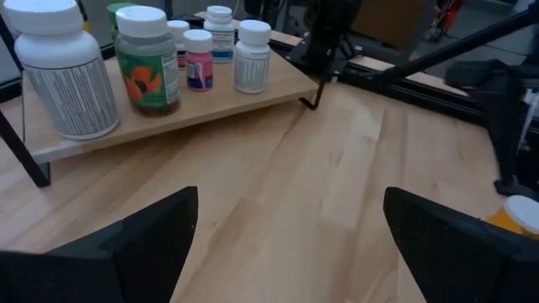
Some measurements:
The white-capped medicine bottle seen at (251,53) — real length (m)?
0.099

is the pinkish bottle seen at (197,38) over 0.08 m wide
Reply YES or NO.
NO.

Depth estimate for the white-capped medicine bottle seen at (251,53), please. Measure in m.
0.375

